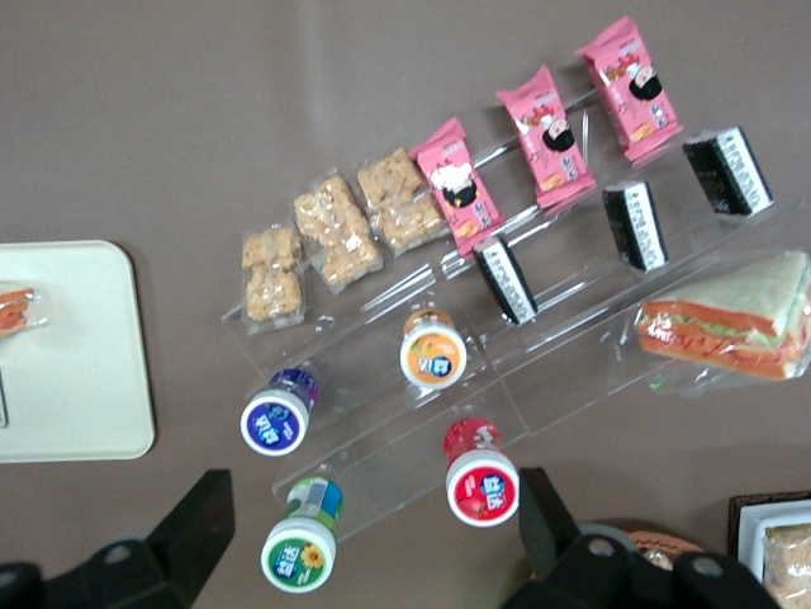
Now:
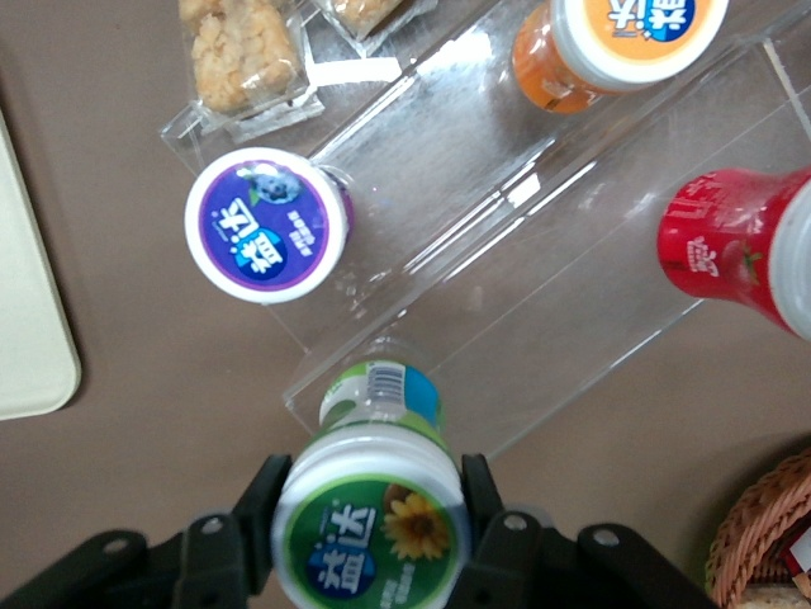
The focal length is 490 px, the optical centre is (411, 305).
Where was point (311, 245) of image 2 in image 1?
[291, 435]
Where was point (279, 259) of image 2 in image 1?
[277, 439]
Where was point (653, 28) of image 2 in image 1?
[434, 372]
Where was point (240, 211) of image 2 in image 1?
[264, 419]
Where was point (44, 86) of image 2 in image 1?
[160, 279]
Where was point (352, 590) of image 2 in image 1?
[288, 575]
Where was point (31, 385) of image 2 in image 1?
[124, 439]
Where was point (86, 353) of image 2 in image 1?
[159, 425]
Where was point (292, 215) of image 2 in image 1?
[284, 423]
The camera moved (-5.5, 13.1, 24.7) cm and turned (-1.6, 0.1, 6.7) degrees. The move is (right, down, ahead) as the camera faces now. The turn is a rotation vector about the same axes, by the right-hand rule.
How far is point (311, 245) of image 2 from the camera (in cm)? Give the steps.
In image 1: (291, 435)
Lens distortion: small
Without the rotation = (291, 435) rotated by (1.6, -0.1, -6.7) degrees = (306, 434)
Shift in y = 434 - 245 = 189 px
Pixels from centre = 434 - 305 = 129 px
Depth = (focal length * move down - pixels from centre * move ahead) / shift = (490 * 13.1 - 129 * 24.7) / 189 = (6419 - 3186.3) / 189 = 3232.7 / 189 = 17.1 cm
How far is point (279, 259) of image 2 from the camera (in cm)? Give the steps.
In image 1: (277, 439)
Lens distortion: small
Without the rotation = (277, 439) rotated by (1.6, -0.1, -6.7) degrees = (293, 439)
Shift in y = 439 - 259 = 180 px
Pixels from centre = 439 - 305 = 134 px
Depth = (focal length * move down - pixels from centre * move ahead) / shift = (490 * 13.1 - 134 * 24.7) / 180 = (6419 - 3309.8) / 180 = 3109.2 / 180 = 17.3 cm
